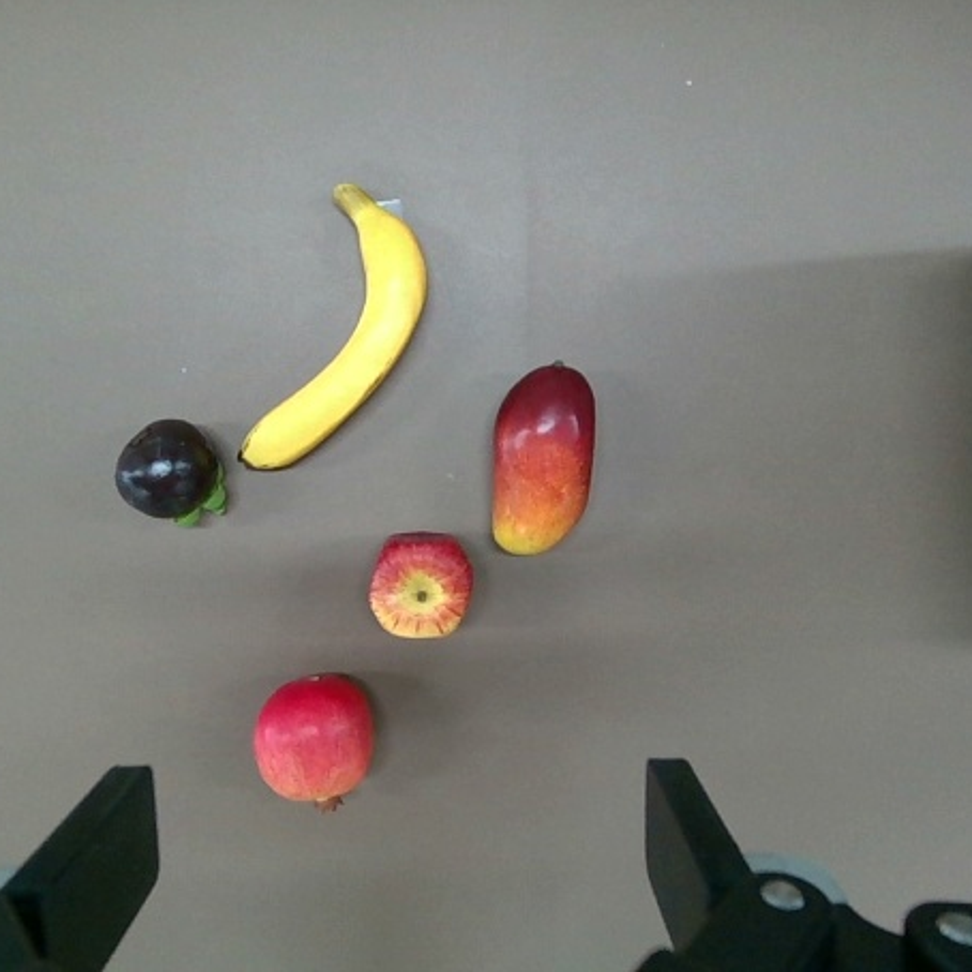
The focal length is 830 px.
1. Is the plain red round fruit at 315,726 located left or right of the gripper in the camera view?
left
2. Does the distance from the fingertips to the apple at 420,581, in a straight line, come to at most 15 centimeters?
no
